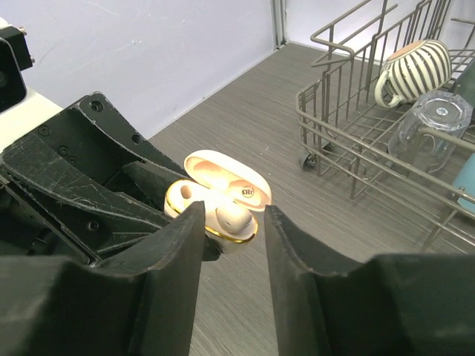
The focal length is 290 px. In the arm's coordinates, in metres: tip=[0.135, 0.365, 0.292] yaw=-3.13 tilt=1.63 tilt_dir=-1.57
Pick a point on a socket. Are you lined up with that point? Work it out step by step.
Socket: pixel (184, 193)
Going straight down, the gripper lands at: (233, 212)
Gap right in the picture ≈ -0.028 m
Gap up in the picture ≈ 0.015 m
Picture right, in the arm's axes = (cos(yaw), sin(yaw)) = (cos(-3.13), sin(-3.13)) = (-1.000, -0.012)
Picture up, in the arm's axes = (-sin(yaw), cos(yaw)) = (0.012, -1.000)
Move = gap right × picture right + gap up × picture up = -0.028 × (-1.000, -0.012) + 0.015 × (0.012, -1.000) = (0.028, -0.015) m
Goal = tip + move = (0.135, 0.365) + (0.028, -0.015) = (0.163, 0.350) m
Distance to move = √(0.028² + (-0.015)²) = 0.032 m
Lined up (within 0.02 m)? 0.032 ≥ 0.02, so no
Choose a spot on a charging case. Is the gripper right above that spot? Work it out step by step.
Charging case: pixel (220, 194)
Going straight down, the gripper lands at: (233, 212)
Gap right in the picture ≈ -0.008 m
Gap up in the picture ≈ 0.013 m
Picture right, in the arm's axes = (cos(yaw), sin(yaw)) = (cos(-3.13), sin(-3.13)) = (-1.000, -0.012)
Picture up, in the arm's axes = (-sin(yaw), cos(yaw)) = (0.012, -1.000)
Move = gap right × picture right + gap up × picture up = -0.008 × (-1.000, -0.012) + 0.013 × (0.012, -1.000) = (0.008, -0.013) m
Goal = tip + move = (0.135, 0.365) + (0.008, -0.013) = (0.143, 0.352) m
Distance to move = √(0.008² + (-0.013)²) = 0.015 m
Lined up (within 0.02 m)? 0.015 < 0.02, so yes
